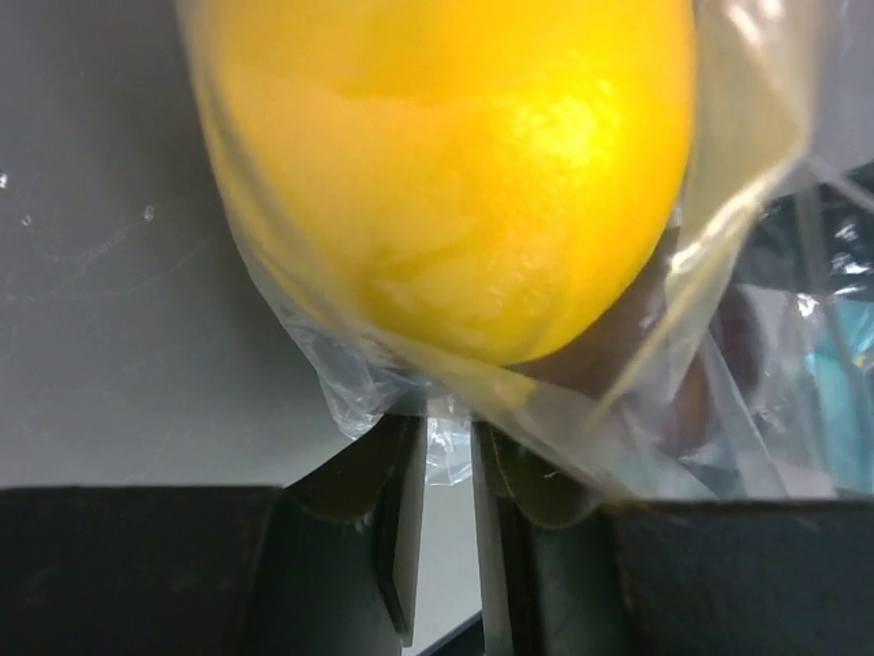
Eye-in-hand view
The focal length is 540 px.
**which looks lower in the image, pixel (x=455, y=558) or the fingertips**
pixel (x=455, y=558)

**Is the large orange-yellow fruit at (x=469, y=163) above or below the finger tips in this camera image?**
above

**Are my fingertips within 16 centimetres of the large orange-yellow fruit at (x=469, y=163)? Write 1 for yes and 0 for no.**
1

